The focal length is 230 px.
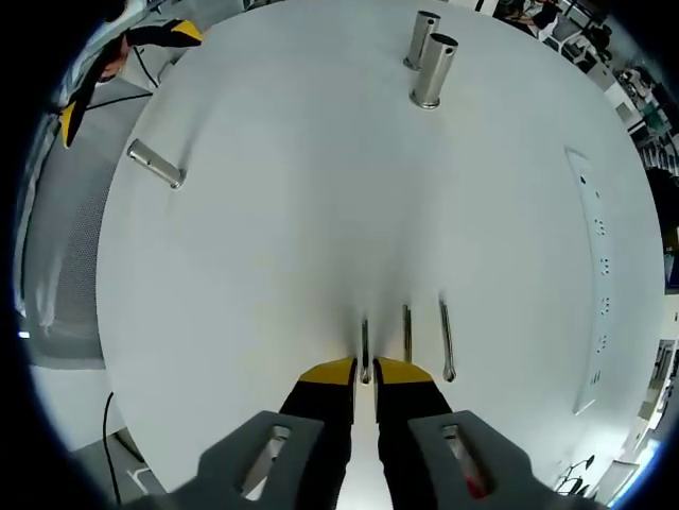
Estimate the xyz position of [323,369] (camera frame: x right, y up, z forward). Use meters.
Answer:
(-0.014, -0.050, 0.094)

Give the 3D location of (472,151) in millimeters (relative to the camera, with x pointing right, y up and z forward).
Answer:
(90, 83, 139)

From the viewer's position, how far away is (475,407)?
0.117m

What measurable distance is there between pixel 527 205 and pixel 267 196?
19.3cm

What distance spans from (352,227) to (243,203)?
0.077 meters

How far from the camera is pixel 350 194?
0.136 meters

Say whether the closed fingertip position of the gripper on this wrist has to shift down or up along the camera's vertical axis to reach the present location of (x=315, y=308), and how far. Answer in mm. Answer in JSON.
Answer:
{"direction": "up", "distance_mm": 34}

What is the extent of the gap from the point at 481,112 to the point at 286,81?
0.587 ft

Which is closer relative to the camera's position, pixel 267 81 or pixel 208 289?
pixel 208 289

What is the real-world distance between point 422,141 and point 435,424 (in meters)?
0.164

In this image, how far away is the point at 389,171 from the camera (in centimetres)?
13.8

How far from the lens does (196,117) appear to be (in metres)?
0.153

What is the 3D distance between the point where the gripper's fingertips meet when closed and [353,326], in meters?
0.024

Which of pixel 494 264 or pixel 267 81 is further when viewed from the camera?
pixel 267 81

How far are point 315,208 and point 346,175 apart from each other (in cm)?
2.9

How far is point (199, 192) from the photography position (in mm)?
140

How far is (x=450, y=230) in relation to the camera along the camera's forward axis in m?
0.132

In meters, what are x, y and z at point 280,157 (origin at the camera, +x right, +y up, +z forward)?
(-0.051, 0.072, 0.141)

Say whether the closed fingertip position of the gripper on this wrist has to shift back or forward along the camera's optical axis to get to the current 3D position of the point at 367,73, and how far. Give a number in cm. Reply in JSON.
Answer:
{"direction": "forward", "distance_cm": 2.6}

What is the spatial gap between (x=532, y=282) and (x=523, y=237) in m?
0.033

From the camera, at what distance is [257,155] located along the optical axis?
0.142 meters

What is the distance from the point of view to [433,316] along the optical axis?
126mm

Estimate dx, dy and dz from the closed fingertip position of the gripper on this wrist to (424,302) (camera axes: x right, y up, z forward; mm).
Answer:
(38, 37, 2)

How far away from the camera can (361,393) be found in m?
0.121
